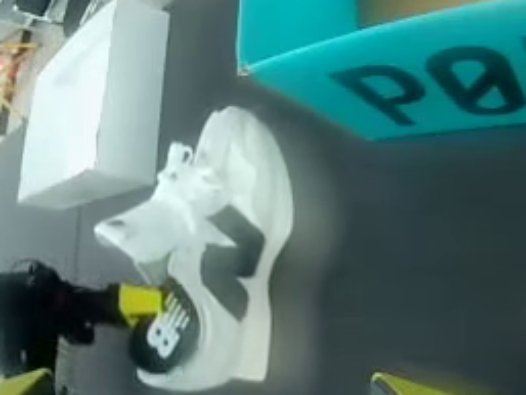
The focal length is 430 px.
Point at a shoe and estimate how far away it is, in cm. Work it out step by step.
Pixel: (215, 220)
Edges: (177, 150), (242, 376)
Size in the image = √((242 − 177)² + (376 − 150)²) = 235 px
Physical size ≈ 23.4 cm
Depth = focal length × physical size ÷ size in the image = 430 × 23.4 ÷ 235 = 42.8 cm
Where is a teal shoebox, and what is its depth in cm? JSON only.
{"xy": [439, 66], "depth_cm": 20.5}
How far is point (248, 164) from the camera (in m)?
0.407
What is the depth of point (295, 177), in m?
0.421
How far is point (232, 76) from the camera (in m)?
0.509
